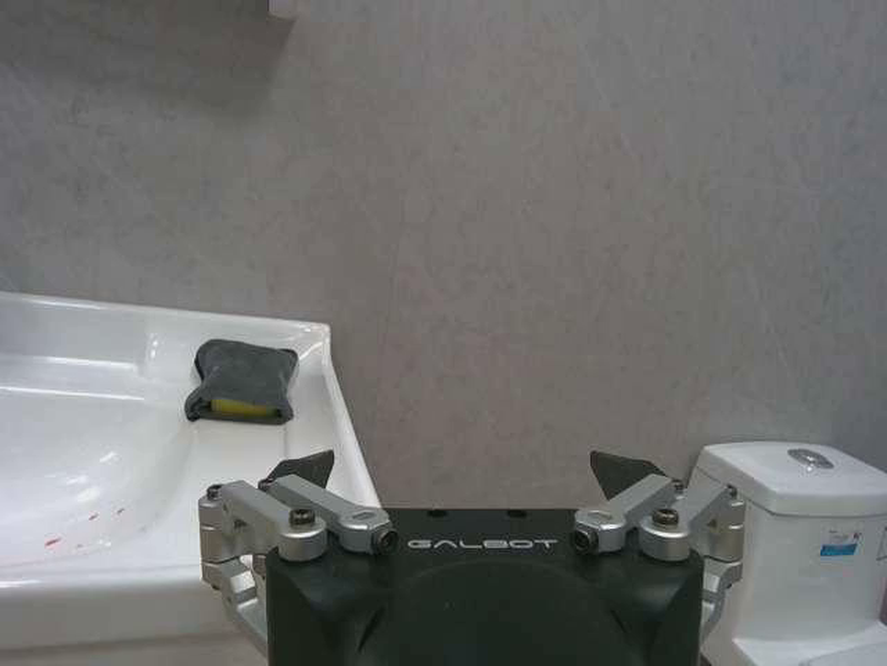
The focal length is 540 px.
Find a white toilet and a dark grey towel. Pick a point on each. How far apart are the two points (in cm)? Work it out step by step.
White toilet: pixel (808, 595), depth ≈ 87.1 cm
Dark grey towel: pixel (239, 371), depth ≈ 58.0 cm
Difference across the image ≈ 90.1 cm
Depth difference = 87.1 − 58.0 = 29.1 cm
Distance = √(difference across the image² + depth difference²) = √(90.1² + 29.1²) = 94.7 cm
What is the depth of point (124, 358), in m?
0.647
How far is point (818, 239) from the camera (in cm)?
93.3
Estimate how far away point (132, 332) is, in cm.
64.8
